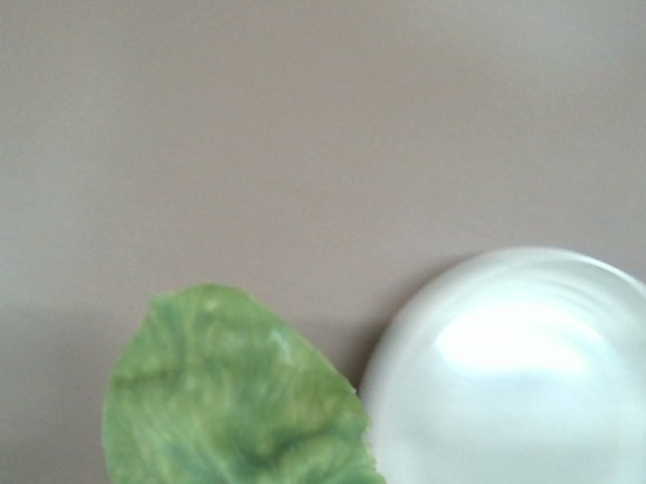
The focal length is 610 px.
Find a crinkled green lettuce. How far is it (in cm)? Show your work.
Position in the image: (227, 412)
Edge pixels: (115, 369), (371, 458)
Span in the image = √((371 - 115)² + (458 - 369)²) = 271 px
Real span ≈ 7.1 cm
Depth = focal length · real span / span in the image = 610 · 7.1 / 271 = 16.0 cm
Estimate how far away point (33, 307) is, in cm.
29.5
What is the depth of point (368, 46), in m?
0.320
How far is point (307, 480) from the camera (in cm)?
15.4
